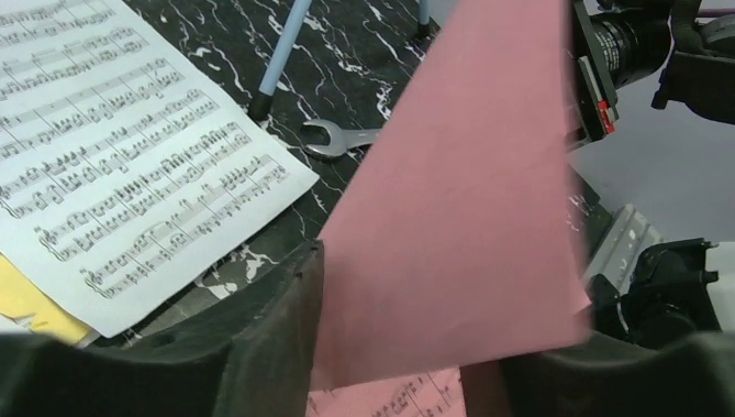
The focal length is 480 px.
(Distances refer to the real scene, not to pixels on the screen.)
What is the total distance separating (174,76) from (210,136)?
0.071 metres

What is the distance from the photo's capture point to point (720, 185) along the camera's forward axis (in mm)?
609

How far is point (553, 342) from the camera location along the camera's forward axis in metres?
0.070

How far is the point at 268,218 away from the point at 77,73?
0.625ft

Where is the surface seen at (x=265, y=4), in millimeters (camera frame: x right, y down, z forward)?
(-118, -235, 549)

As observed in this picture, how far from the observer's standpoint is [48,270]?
0.992 feet

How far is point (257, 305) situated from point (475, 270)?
43 millimetres

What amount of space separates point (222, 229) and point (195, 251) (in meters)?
0.028

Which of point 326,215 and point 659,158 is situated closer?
point 326,215

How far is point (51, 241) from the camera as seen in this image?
1.024 feet

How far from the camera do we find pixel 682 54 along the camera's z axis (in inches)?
11.27

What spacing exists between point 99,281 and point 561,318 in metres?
0.315

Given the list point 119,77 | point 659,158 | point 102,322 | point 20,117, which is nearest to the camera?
point 102,322

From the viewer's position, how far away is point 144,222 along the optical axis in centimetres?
34.5

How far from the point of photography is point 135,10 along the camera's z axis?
0.453 meters

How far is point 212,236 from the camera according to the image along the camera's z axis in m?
0.361

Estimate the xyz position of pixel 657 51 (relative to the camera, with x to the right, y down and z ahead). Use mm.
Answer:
(204, -110, 318)

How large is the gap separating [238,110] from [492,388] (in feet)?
1.308

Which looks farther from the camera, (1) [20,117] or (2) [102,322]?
(1) [20,117]

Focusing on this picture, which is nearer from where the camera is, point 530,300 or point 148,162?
point 530,300

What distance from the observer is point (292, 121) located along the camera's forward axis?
1.545 feet

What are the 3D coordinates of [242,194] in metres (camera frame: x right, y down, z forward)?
(-0.101, -0.012, 0.392)

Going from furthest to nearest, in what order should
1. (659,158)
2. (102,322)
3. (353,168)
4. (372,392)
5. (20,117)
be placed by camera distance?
(659,158), (353,168), (20,117), (102,322), (372,392)
